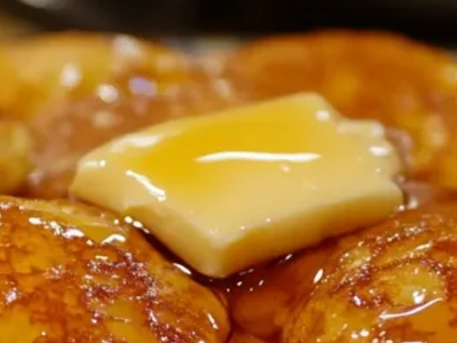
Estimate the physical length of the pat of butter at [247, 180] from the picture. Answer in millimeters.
Around 52 millimeters long.

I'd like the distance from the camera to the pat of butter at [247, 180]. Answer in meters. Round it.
It's about 0.32 meters away.

